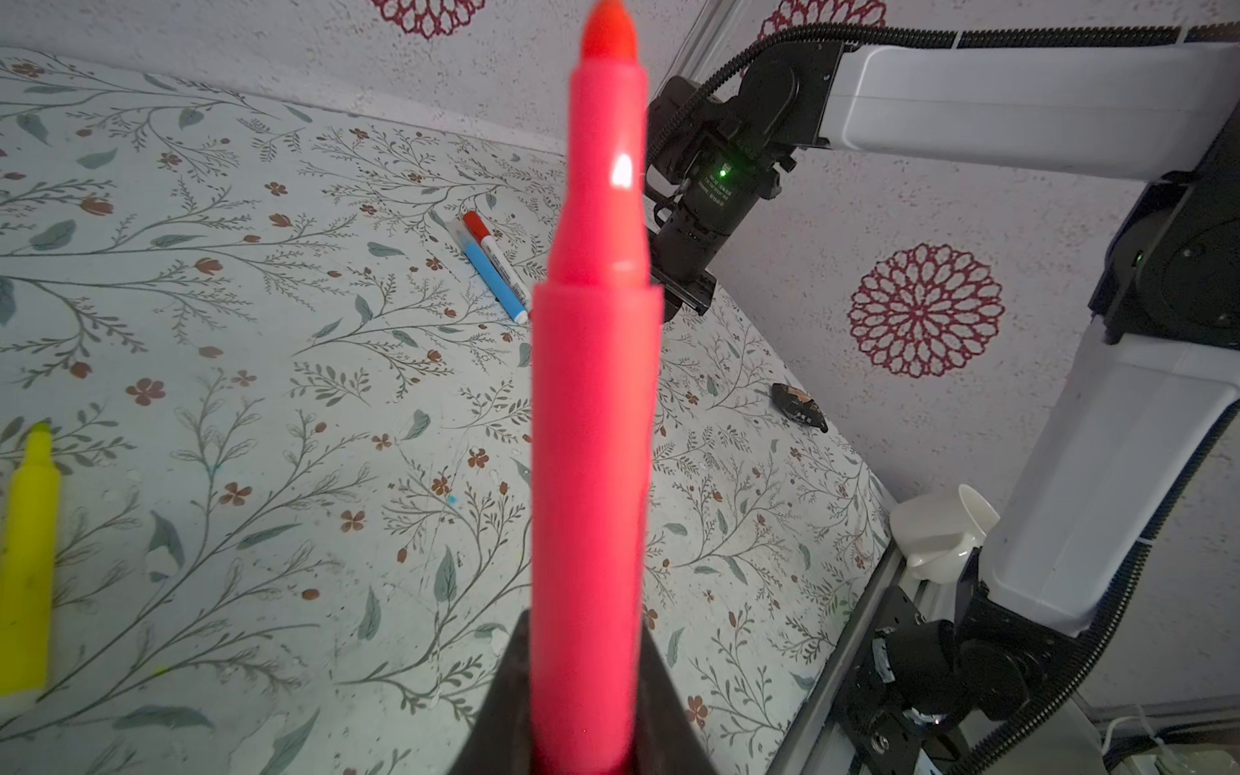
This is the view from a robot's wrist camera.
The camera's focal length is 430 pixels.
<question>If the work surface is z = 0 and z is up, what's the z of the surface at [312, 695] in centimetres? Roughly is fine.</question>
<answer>0</answer>
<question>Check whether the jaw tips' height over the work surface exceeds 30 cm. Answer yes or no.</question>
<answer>No.</answer>
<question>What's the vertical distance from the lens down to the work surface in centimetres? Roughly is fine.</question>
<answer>29</answer>
